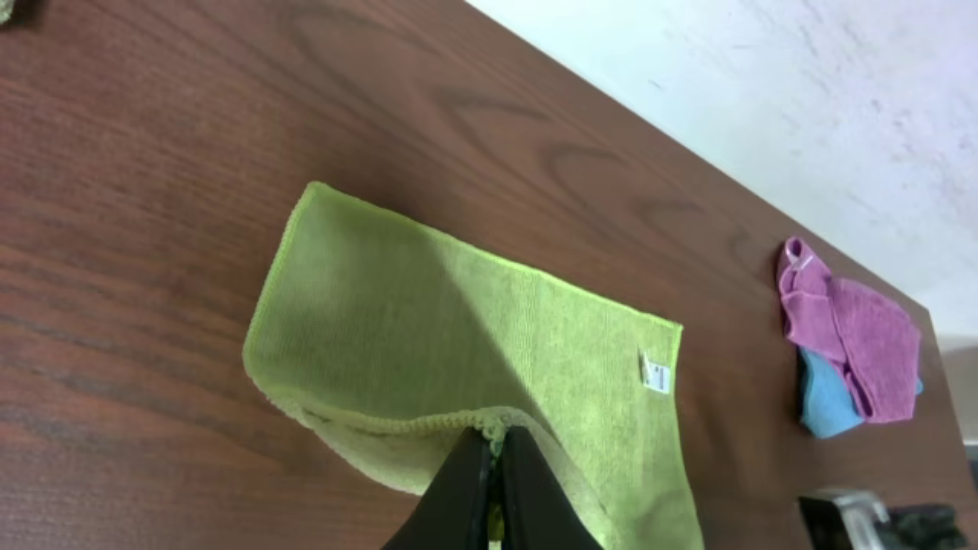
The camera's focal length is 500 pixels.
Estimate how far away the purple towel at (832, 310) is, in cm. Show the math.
True size ≈ 21.3 cm
Opposite edges: (781, 257), (914, 396)
Size in pixels = √((914 - 781)² + (396 - 257)²) = 192 px
Depth = focal length × true size / size in pixels = 500 × 21.3 / 192 = 55.5 cm
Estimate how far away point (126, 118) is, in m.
0.231
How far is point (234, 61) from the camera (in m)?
0.269
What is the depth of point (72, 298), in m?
0.202
